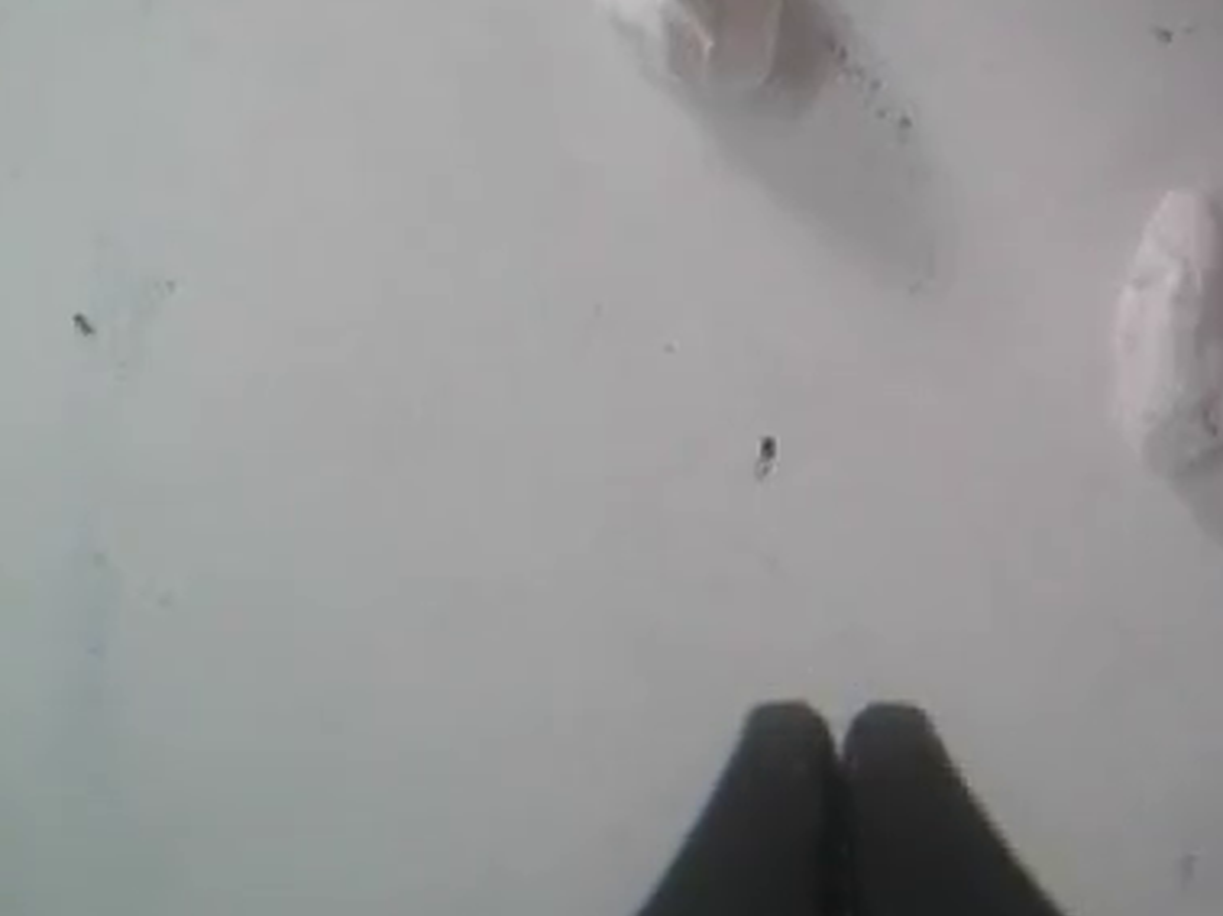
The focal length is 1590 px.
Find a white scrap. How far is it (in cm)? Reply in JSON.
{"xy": [1205, 299], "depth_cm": 18.3}
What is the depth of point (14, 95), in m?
0.213
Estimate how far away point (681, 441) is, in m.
0.201
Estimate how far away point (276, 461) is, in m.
0.214
